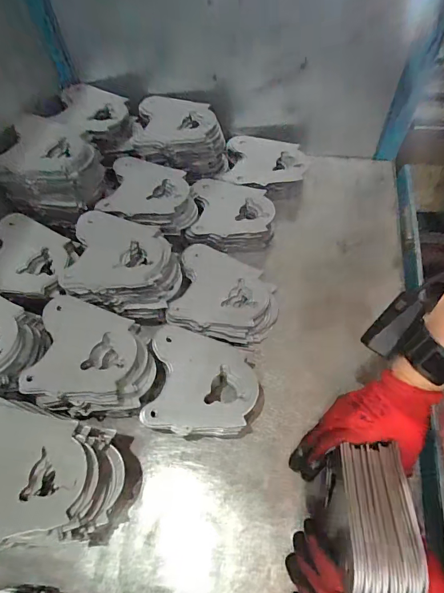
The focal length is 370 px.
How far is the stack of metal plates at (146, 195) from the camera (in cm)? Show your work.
Opposite edges: (116, 179), (197, 208)
Physical size ~ 14.5 cm
Size in the image = sqrt((197 - 116)**2 + (208 - 179)**2) = 86 px
Distance from the camera = focal length * physical size / size in the image = 370 * 14.5 / 86 = 62.4 cm
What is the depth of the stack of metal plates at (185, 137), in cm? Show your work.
Opposite edges: (131, 140), (225, 140)
Physical size ~ 17.3 cm
Size in the image = 225 - 131 = 94 px
Distance from the camera = focal length * physical size / size in the image = 370 * 17.3 / 94 = 68.1 cm
